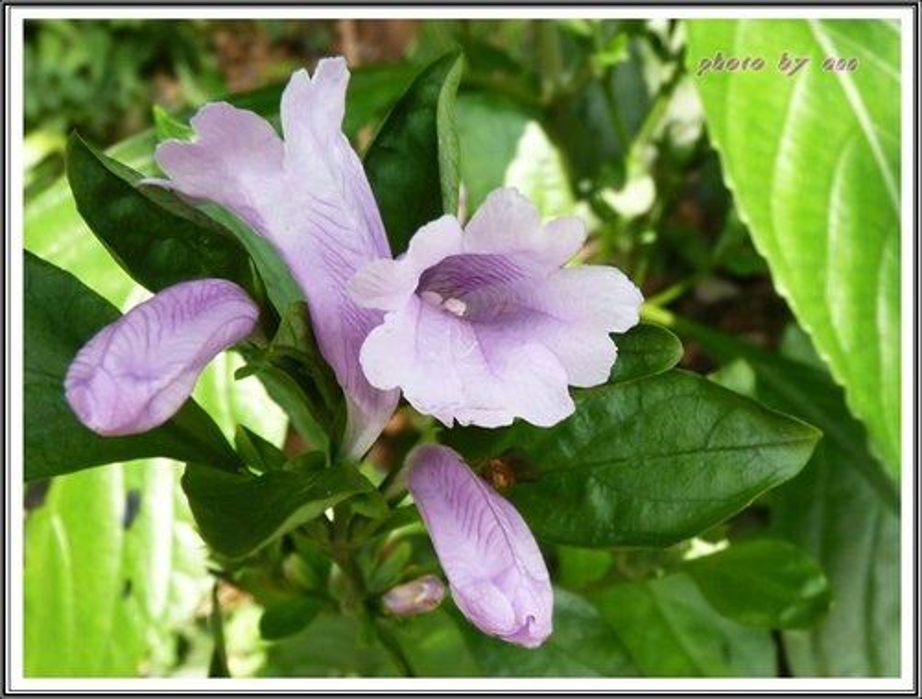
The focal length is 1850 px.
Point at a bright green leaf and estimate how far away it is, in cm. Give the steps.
Position in the image: (821, 187)
Edge pixels: (777, 21), (895, 474)
Apparent size = √((895 − 777)² + (474 − 21)²) = 468 px
True size ≈ 6.1 cm
Depth = focal length × true size / apparent size = 1850 × 6.1 / 468 = 24.1 cm
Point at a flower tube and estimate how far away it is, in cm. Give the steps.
Position in the image: (299, 214)
Edge pixels: (248, 111), (384, 421)
Apparent size = √((384 − 248)² + (421 − 111)²) = 339 px
True size ≈ 3.1 cm
Depth = focal length × true size / apparent size = 1850 × 3.1 / 339 = 16.9 cm
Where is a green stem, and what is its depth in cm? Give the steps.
Position in the image: (347, 561)
Edge pixels: (338, 506), (354, 613)
Apparent size = √((354 − 338)² + (613 − 506)²) = 108 px
True size ≈ 1.2 cm
Depth = focal length × true size / apparent size = 1850 × 1.2 / 108 = 20.6 cm
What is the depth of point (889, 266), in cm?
24.0
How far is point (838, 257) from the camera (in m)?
0.238
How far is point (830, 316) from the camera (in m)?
0.235
